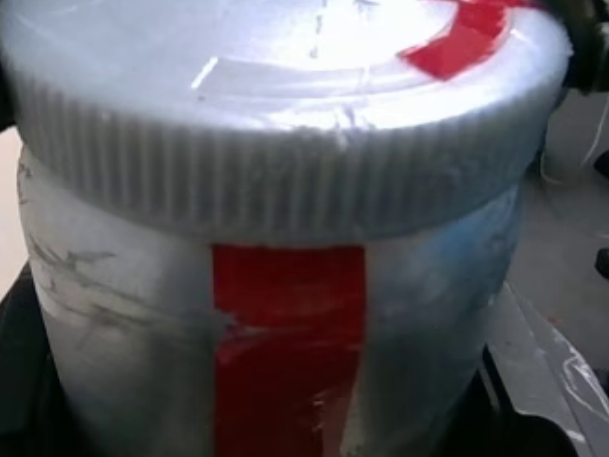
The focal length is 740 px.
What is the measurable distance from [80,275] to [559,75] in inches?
1.82

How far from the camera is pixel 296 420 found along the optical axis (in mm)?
73

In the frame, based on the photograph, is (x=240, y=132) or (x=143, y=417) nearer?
(x=240, y=132)

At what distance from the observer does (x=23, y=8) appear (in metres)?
0.066

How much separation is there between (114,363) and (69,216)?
0.66 inches

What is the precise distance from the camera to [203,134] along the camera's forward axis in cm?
5.4

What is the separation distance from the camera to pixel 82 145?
58 mm

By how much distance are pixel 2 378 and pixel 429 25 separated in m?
0.059

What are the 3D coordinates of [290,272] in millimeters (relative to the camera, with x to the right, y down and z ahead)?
(-1, 4, 63)

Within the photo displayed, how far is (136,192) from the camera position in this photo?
5.9 cm

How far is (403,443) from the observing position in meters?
0.083

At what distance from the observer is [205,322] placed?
6.5 cm

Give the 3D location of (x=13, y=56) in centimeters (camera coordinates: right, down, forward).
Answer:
(-2.6, -1.5, 6.2)

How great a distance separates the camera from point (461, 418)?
9.1 centimetres

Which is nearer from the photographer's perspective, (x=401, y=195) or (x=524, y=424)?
(x=401, y=195)

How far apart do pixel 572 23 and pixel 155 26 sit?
0.040 meters

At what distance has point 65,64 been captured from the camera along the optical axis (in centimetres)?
5.9

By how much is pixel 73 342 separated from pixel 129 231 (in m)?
0.020

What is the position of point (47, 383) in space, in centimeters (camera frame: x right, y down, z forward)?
(-3.0, 1.8, 8.2)
